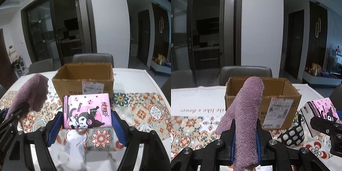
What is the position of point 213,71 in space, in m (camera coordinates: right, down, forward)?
(-1.311, -0.460, 3.034)

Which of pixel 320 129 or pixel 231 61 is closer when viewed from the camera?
pixel 320 129

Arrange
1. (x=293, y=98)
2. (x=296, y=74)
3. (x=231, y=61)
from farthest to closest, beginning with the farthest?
(x=296, y=74)
(x=231, y=61)
(x=293, y=98)

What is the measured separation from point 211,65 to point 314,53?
3010 mm

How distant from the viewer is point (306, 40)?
233.9 centimetres

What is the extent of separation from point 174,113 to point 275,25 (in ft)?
4.88

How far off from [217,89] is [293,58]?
3005mm

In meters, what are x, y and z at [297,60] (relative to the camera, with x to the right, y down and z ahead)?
(1.210, -0.740, 2.911)

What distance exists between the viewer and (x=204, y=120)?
0.38 meters

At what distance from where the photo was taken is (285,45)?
3.46m

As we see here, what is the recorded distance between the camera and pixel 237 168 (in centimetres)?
5.8

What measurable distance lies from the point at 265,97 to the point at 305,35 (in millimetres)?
2758

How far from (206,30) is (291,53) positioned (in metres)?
2.82

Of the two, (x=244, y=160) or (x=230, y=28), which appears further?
(x=230, y=28)

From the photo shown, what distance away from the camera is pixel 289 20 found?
118.19 inches

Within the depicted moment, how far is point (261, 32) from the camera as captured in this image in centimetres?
131.1

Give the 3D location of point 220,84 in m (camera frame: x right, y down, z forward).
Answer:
(-0.250, -0.008, 0.702)

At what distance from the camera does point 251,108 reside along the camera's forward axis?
0.358ft

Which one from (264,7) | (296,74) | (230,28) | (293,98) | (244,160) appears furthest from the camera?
(296,74)

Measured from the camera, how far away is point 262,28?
1.29m

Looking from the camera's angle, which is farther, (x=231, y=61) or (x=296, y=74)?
(x=296, y=74)

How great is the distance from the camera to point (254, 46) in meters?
1.38

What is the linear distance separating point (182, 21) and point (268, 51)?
136.3 centimetres
